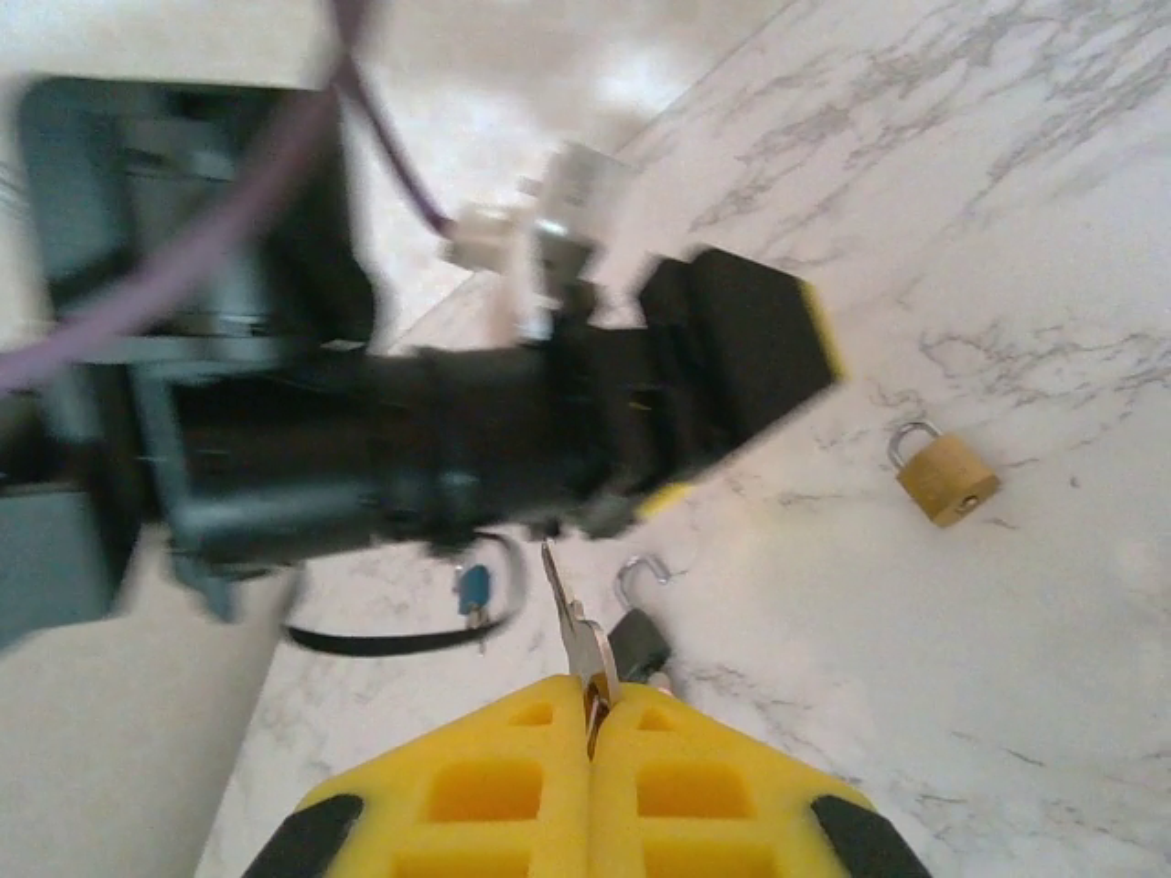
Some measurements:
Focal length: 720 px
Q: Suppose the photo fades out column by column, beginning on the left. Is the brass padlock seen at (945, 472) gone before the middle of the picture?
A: no
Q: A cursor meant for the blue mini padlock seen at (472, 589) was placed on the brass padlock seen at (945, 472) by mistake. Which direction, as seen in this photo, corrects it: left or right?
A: left
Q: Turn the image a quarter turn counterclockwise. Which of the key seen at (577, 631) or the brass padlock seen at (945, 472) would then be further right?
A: the key
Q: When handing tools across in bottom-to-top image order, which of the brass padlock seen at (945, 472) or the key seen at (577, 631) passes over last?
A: the brass padlock
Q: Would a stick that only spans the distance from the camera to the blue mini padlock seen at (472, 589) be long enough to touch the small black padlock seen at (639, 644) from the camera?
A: yes
